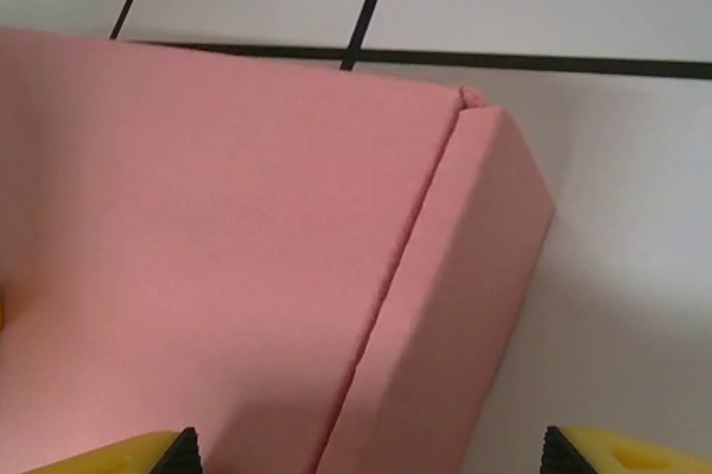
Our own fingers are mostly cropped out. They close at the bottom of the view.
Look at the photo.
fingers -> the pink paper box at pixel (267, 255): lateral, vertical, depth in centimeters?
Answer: That's 1.6 cm to the left, 2.0 cm up and 2.4 cm forward.
